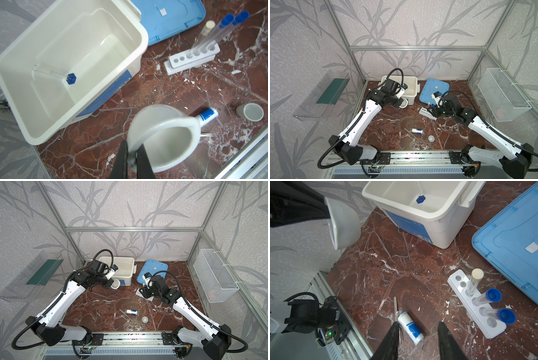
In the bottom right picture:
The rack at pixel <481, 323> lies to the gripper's right.
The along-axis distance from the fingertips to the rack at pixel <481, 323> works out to 8.6 centimeters.
